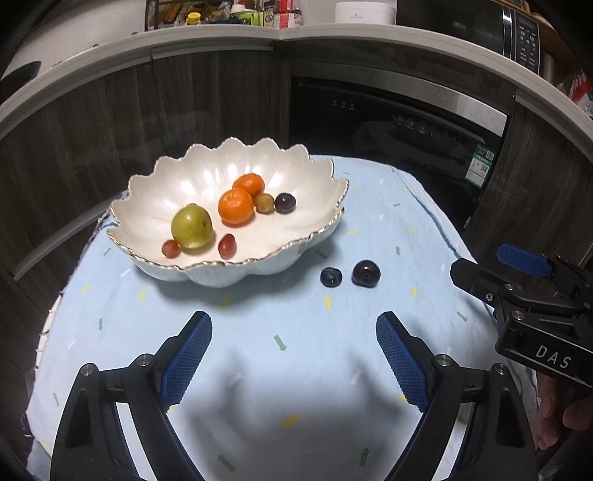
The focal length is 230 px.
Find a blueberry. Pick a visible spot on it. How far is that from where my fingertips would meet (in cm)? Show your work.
Where the fingertips would meet: pixel (292, 311), depth ≈ 13.1 cm
Blueberry: pixel (365, 273), depth ≈ 21.7 cm
Forward = object depth - fingertip depth = 21.7 - 13.1 = 8.6 cm
Right of the fingertips ≈ 7.2 cm
Down from the fingertips ≈ -1.4 cm
Distance = sqrt(forward^2 + right^2 + down^2) = sqrt(8.6^2 + 7.2^2 + (-1.4)^2) = 11.3 cm
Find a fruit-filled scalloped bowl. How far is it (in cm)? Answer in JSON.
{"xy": [277, 201], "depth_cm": 28.9}
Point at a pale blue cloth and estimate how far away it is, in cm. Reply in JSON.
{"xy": [299, 411], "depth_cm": 13.8}
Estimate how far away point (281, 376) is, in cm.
15.9
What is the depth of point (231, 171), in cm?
34.3
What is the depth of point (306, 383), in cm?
15.5
